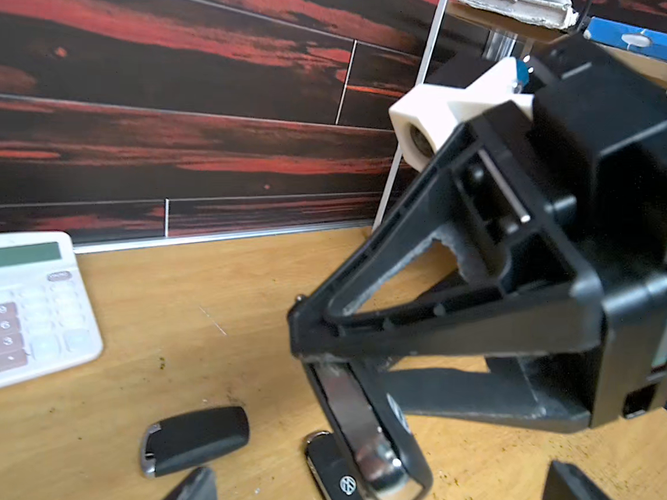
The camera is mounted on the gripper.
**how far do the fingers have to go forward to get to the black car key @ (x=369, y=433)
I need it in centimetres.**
1.0

